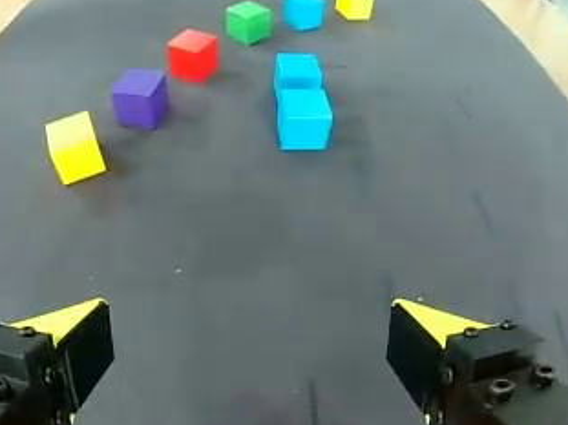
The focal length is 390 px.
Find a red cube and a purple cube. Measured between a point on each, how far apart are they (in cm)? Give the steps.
Red cube: at (192, 51), depth ≈ 28.1 cm
Purple cube: at (139, 92), depth ≈ 24.4 cm
Gap across the image ≈ 4.8 cm
Depth gap = 28.1 - 24.4 = 3.7 cm
Total distance = √(gap across the image² + depth gap²) = √(4.8² + 3.7²) = 6.1 cm
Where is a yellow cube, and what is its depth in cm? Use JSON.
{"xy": [75, 152], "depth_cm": 21.2}
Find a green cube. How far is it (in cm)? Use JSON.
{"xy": [249, 20], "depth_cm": 32.9}
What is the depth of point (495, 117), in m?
0.30
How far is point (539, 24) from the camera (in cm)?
259.5
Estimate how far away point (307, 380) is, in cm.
15.9
